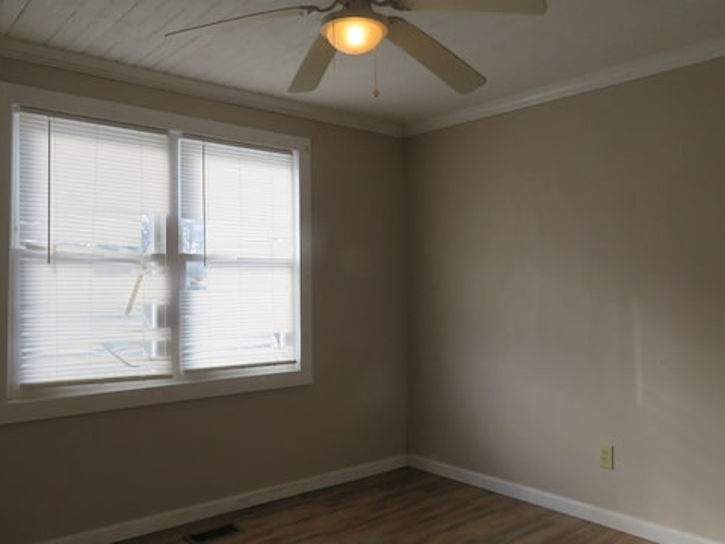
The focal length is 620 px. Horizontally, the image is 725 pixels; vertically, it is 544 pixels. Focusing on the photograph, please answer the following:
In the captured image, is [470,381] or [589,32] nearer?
[589,32]

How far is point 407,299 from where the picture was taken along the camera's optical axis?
4.72 m

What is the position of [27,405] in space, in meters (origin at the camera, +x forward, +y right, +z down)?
(2.94, -1.62, 0.65)

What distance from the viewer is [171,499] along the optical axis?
11.3 ft

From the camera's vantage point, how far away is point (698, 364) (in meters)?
3.22

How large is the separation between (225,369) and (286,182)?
127 cm

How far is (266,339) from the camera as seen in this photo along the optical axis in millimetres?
3935

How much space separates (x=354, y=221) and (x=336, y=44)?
2.40 meters

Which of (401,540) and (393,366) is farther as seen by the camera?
(393,366)

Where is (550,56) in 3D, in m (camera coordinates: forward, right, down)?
(3.29, 0.97, -1.12)

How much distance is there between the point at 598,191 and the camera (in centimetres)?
362

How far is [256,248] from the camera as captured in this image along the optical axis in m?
3.89

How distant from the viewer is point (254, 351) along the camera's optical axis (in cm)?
386

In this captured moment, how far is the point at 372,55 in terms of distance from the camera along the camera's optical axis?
3.22m

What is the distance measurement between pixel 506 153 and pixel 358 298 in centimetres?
139

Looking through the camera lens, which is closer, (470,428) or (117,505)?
(117,505)

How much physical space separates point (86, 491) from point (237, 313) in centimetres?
127

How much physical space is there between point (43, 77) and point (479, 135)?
2.66m

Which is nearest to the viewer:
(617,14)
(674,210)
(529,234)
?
(617,14)

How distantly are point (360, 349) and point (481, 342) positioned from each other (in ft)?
2.73

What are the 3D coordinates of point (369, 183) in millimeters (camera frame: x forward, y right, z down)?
(4499, 46, -636)

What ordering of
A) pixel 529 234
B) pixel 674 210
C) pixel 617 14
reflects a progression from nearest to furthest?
pixel 617 14 → pixel 674 210 → pixel 529 234

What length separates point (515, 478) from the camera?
157 inches
